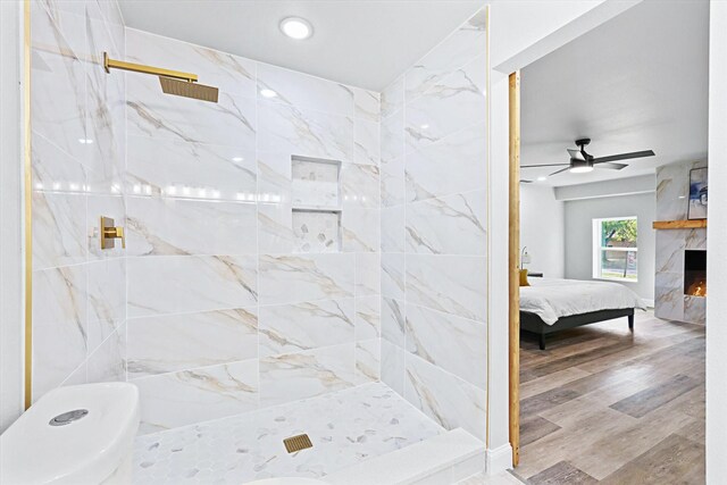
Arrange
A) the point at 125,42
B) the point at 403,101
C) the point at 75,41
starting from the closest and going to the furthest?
the point at 75,41 → the point at 125,42 → the point at 403,101

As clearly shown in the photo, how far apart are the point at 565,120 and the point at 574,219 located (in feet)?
16.8

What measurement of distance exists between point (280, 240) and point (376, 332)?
1.06 metres

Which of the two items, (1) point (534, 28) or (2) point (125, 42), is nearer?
(1) point (534, 28)

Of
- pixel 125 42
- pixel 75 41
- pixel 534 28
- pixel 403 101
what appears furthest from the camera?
pixel 403 101

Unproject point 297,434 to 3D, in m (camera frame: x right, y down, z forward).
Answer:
(-0.39, 1.13, 2.03)

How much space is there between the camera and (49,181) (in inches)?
38.5

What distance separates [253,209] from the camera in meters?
2.31

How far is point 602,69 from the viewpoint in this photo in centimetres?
250

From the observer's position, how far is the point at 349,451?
6.13ft

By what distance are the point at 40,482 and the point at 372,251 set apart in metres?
2.30

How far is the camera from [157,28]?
79.0 inches

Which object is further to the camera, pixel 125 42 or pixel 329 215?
pixel 329 215

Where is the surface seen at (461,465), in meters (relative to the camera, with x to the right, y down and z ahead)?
(0.49, 1.12, 1.74)

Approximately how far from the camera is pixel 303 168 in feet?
8.38

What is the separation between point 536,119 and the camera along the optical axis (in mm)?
3547

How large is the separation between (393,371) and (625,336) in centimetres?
378

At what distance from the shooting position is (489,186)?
5.85 ft

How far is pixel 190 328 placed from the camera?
84.3 inches

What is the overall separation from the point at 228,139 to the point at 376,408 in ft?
6.67

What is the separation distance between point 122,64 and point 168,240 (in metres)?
0.97

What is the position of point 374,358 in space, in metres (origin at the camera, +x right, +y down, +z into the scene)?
(0.09, 0.92, 2.75)

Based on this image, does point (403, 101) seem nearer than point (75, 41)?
No
